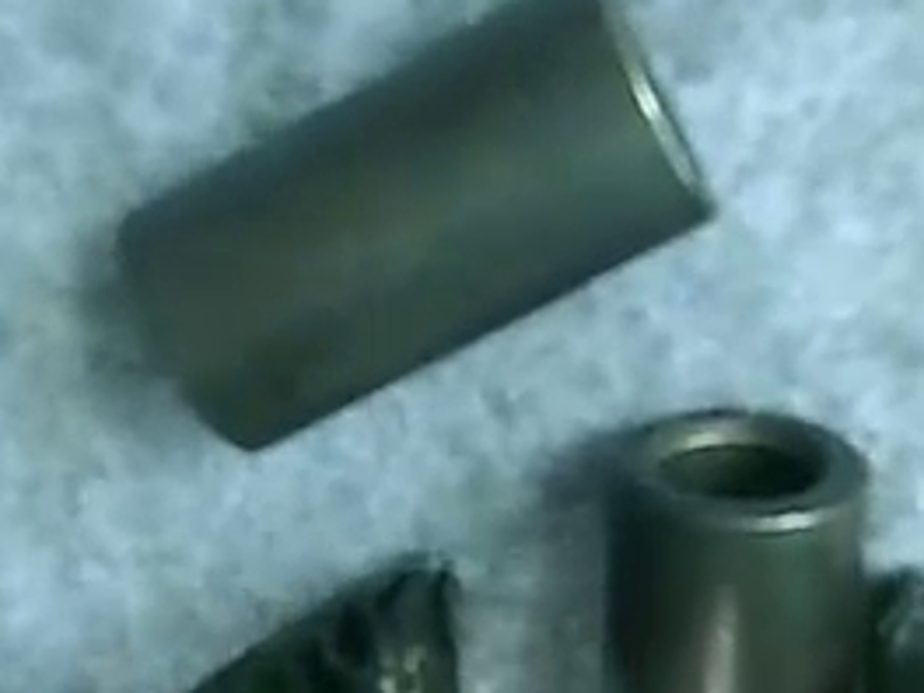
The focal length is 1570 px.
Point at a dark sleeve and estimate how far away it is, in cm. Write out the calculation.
Pixel: (736, 680)
Endpoints: (606, 674), (858, 680)
Apparent size = sqrt((858 - 606)^2 + (680 - 674)^2) = 252 px
True size: about 1.7 cm
Distance = focal length * true size / apparent size = 1570 * 1.7 / 252 = 10.6 cm
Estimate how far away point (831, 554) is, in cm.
10.2
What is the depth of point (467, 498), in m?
0.12
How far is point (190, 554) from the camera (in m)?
0.12
